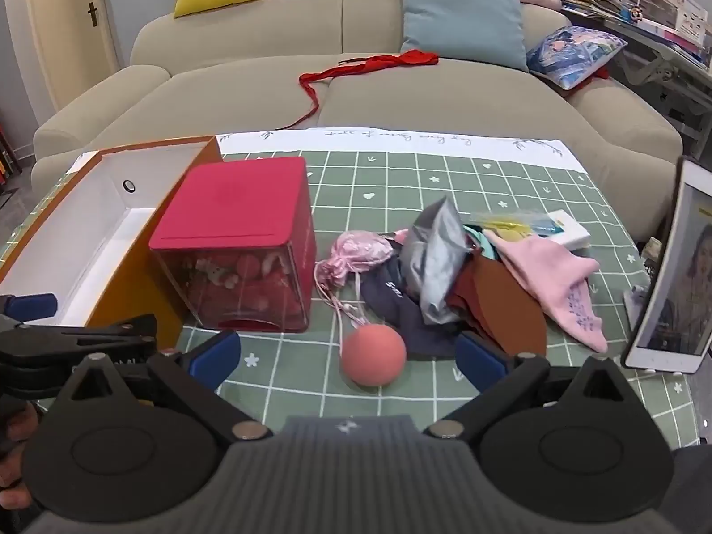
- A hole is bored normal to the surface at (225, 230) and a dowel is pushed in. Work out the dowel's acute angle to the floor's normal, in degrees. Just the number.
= 1
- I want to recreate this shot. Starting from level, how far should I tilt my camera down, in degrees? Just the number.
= 50
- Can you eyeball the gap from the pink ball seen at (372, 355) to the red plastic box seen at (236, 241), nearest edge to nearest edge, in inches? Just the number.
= 1.8
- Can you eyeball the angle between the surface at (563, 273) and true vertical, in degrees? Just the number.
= 70
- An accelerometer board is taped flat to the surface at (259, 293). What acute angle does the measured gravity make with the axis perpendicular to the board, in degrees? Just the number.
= 85
